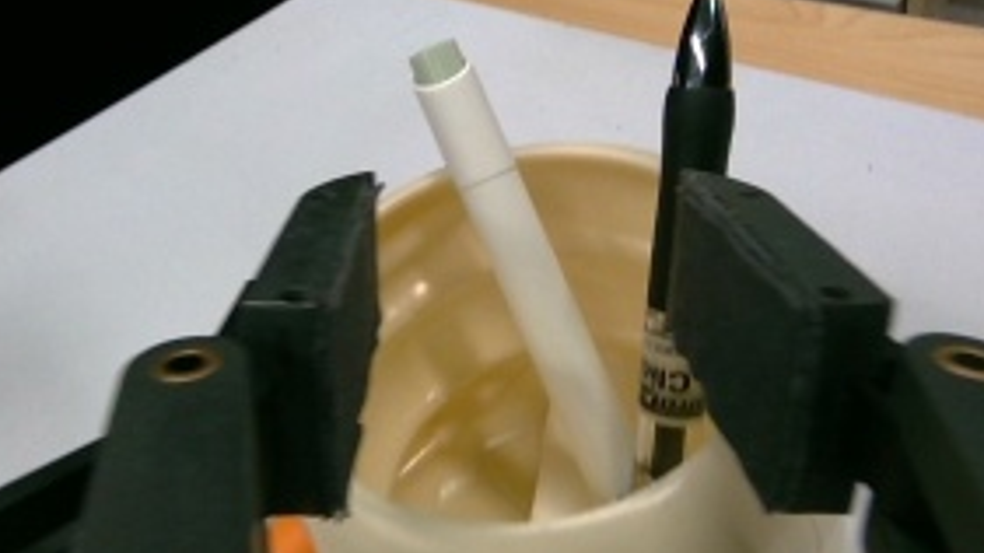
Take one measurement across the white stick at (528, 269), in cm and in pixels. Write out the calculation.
Physical size ≈ 1.1 cm
Opposite edges: (500, 282), (555, 258)
Size in pixels = sqrt((555 - 500)^2 + (282 - 258)^2) = 60 px
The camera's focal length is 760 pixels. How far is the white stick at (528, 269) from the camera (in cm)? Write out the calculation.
Distance from the camera = focal length * physical size / size in pixels = 760 * 1.1 / 60 = 13.9 cm
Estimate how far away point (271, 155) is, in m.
0.368
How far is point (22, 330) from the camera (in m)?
0.310
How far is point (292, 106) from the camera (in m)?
0.400
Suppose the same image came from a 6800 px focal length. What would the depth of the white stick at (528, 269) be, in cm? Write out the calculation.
Distance from the camera = focal length * physical size / size in pixels = 6800 * 1.1 / 60 = 124.7 cm
